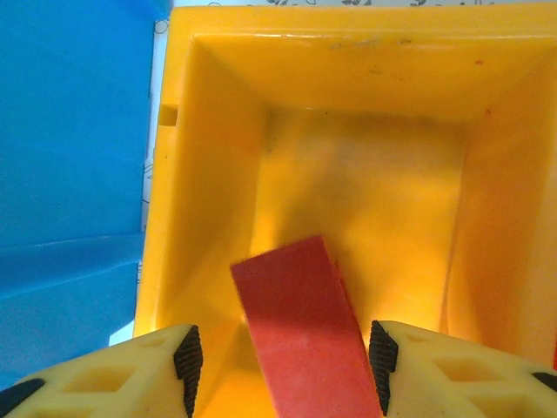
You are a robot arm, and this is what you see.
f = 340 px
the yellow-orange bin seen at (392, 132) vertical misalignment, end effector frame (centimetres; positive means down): -4
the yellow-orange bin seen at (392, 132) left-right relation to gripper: right
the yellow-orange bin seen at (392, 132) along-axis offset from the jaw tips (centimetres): 9
